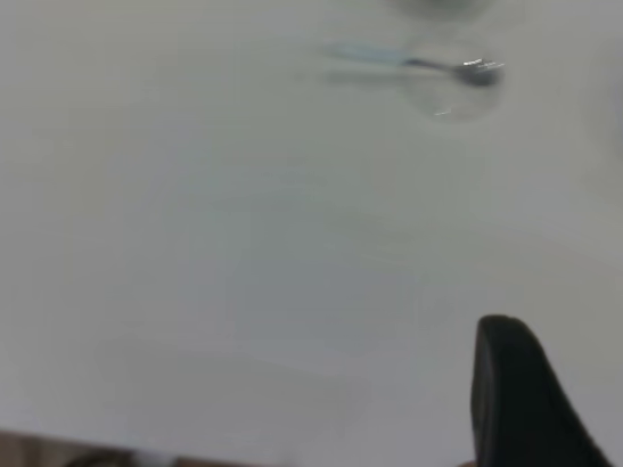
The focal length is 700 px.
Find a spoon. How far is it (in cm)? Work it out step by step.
Position in the image: (481, 73)
Edges: (333, 55), (501, 75)
Apparent size = √((501 - 333)² + (75 - 55)²) = 169 px
True size ≈ 14.4 cm
Depth = focal length · true size / apparent size = 700 · 14.4 / 169 = 59.6 cm
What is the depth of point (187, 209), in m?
0.521
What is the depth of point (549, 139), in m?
0.574
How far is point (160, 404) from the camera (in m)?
0.469
